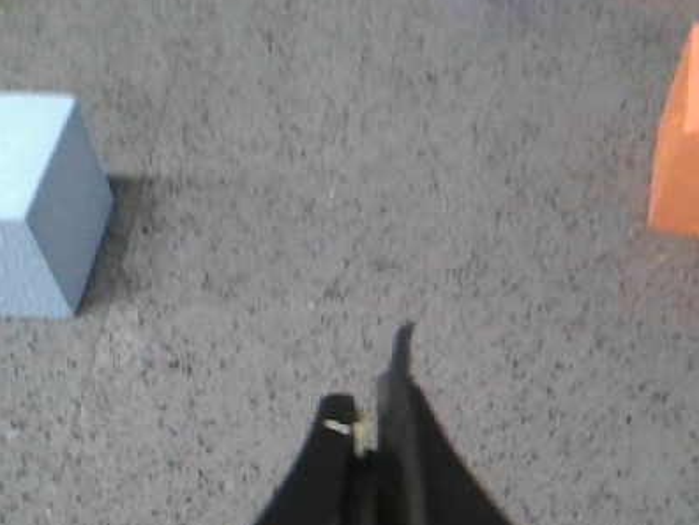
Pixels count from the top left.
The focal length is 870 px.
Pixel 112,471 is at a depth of 28.9cm.
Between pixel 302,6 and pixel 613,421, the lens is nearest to pixel 613,421.
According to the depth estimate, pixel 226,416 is 29.9cm from the camera.
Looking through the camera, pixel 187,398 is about 30.4cm away.
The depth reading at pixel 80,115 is 32.2cm.
